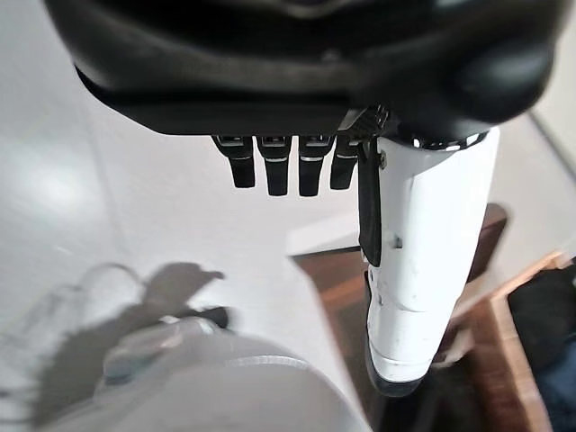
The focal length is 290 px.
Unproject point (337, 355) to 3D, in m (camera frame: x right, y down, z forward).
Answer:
(0.079, 0.277, 0.565)

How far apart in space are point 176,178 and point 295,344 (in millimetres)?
397

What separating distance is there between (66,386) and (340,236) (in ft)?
1.766

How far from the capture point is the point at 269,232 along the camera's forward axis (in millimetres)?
612

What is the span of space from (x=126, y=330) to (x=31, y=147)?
1.212 ft

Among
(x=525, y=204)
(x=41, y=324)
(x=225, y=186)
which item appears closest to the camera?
(x=41, y=324)

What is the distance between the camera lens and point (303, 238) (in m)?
0.631

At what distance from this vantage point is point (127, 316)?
1.597 feet

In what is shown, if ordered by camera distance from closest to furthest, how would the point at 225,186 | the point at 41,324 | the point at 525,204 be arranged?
the point at 41,324
the point at 225,186
the point at 525,204

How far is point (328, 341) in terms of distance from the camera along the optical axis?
0.568m

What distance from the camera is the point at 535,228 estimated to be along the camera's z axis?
2.847 feet

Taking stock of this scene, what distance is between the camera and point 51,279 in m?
0.472

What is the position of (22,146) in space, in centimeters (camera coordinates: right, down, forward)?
(-48.5, -11.6, 51.9)

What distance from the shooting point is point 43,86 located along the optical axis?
562 mm

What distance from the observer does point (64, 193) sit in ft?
1.693

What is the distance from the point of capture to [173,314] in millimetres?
507

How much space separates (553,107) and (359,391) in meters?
1.126

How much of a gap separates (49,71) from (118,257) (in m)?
0.403

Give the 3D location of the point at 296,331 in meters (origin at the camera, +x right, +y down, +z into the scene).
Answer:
(0.001, 0.228, 0.556)

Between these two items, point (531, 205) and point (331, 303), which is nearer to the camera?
point (331, 303)

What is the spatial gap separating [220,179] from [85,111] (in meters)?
0.287

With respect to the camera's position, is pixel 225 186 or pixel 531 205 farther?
pixel 531 205
